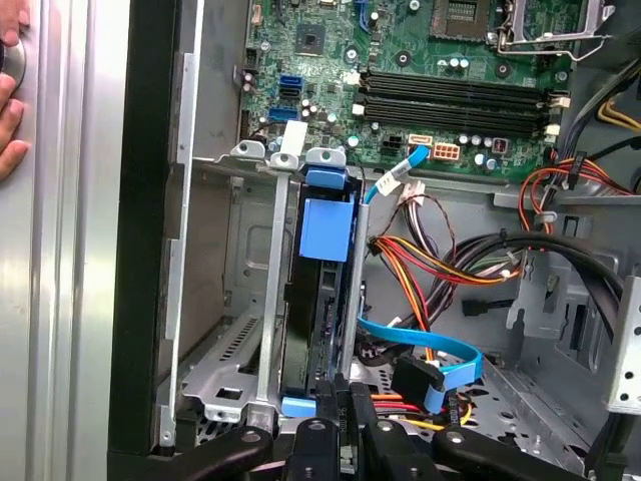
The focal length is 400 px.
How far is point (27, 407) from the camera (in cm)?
36.9
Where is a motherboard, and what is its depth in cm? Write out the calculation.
Position in the image: (386, 77)
Edges: (243, 68), (567, 96)
Size in the image = sqrt((567 - 243)^2 + (96 - 68)^2) = 325 px
True size ≈ 24.1 cm
Distance = focal length * true size / size in the image = 400 * 24.1 / 325 = 29.7 cm
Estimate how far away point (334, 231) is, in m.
0.177
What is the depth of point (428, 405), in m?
0.129
